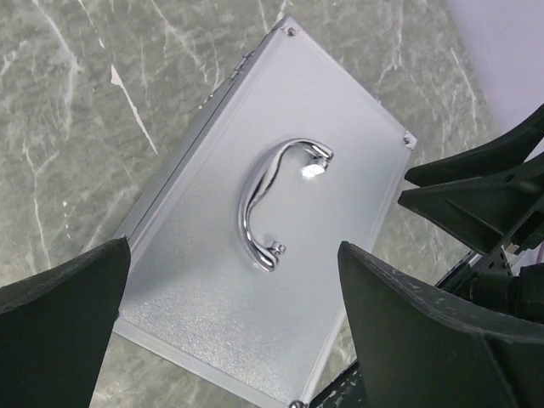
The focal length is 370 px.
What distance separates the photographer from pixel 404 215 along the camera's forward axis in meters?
0.545

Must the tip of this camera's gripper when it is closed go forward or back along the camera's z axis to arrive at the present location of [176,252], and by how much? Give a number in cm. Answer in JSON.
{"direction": "forward", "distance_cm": 6.5}

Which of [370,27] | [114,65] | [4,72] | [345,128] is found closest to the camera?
[345,128]

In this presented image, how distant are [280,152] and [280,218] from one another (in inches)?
1.77

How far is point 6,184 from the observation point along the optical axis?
30.3cm

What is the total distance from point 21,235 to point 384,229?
17.08 inches

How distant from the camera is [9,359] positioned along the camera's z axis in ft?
0.236

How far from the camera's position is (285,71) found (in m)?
0.267

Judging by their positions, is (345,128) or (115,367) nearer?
(345,128)

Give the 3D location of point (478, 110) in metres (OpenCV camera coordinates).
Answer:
(0.368, -0.167, 0.676)

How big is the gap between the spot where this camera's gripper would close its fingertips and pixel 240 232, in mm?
85

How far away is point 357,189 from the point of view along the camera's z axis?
29.0 centimetres

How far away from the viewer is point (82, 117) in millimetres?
342

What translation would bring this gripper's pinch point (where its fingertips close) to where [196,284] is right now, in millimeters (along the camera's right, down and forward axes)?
(-29, 30, 69)

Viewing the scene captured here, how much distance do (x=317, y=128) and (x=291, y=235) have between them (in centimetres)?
8.3

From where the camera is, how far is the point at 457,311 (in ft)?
0.268

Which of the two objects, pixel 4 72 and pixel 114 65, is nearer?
pixel 4 72

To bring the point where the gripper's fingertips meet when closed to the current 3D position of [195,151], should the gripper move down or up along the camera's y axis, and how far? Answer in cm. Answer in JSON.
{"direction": "up", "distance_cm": 5.1}

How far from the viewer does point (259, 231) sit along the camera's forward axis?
0.243 m

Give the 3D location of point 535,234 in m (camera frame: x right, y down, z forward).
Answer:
(0.194, 0.022, 0.281)

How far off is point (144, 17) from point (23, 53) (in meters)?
0.128

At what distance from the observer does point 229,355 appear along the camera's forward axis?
0.222 metres

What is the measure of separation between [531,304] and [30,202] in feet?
1.930

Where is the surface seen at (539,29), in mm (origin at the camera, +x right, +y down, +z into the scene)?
(437, -286, 628)

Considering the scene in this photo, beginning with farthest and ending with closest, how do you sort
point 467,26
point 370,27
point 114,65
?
point 467,26
point 370,27
point 114,65

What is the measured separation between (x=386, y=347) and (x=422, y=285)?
19mm
